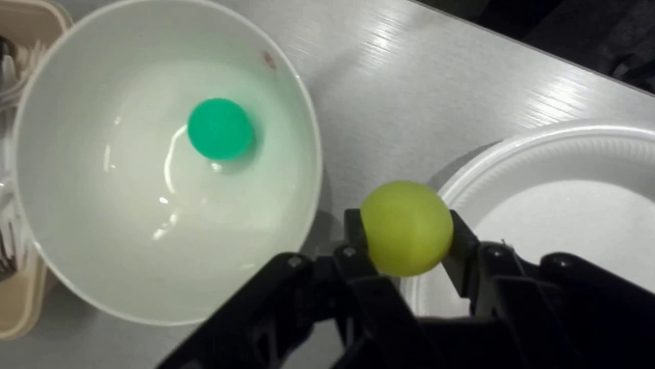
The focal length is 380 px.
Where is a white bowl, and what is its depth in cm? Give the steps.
Location: (117, 257)
Endpoints: (37, 247), (289, 62)
Apparent size = √((289 - 37)² + (247 - 62)²) = 313 px
Real size ≈ 17.8 cm
Depth = focal length · real size / apparent size = 380 · 17.8 / 313 = 21.6 cm
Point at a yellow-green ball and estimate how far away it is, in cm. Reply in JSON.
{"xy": [407, 226], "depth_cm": 14.8}
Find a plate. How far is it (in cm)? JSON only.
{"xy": [568, 226], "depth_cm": 25.1}
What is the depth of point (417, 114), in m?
0.263
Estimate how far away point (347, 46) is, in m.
0.268
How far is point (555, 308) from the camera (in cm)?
11.5
